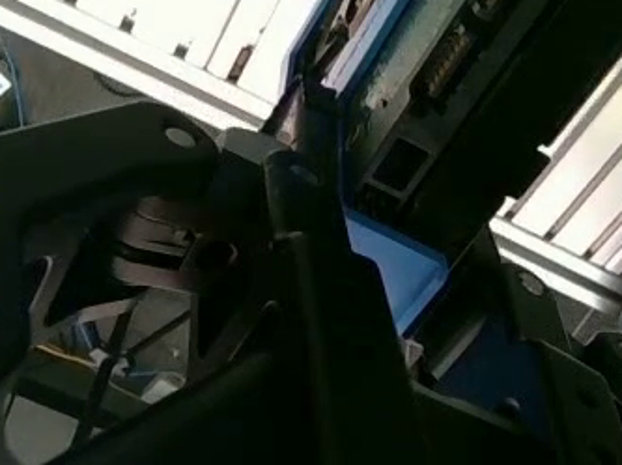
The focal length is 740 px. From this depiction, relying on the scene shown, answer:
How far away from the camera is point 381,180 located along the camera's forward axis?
5.08 inches

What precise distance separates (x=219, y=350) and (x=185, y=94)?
0.454 m

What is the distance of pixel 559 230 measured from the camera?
590 mm

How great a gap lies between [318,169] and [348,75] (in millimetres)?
45

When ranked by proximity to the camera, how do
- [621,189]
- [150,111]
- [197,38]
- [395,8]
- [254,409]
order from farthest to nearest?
[621,189] > [197,38] > [395,8] > [150,111] > [254,409]

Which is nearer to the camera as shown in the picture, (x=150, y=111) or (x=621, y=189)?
(x=150, y=111)

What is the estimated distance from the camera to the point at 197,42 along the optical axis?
511 millimetres

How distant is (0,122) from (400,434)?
153.5cm

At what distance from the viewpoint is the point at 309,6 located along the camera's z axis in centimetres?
49.5

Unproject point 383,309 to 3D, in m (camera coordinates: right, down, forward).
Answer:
(0.009, 0.009, 0.091)

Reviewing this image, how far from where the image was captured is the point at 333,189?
11.6 centimetres

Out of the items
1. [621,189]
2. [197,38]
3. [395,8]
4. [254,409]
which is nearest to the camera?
[254,409]

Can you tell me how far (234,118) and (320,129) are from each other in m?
0.413

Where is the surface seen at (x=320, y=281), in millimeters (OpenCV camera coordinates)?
(1, 6, 90)

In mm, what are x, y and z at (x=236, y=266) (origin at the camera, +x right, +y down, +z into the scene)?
(-11, 5, 113)

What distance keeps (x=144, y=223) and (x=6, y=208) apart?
0.083 ft

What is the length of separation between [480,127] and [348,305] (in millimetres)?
49

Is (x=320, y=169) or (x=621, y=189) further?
(x=621, y=189)

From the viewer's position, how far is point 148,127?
0.348 ft

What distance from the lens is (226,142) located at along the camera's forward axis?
121 mm

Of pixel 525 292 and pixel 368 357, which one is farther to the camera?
pixel 525 292

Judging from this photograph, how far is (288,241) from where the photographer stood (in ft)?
0.313

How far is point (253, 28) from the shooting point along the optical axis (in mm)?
504
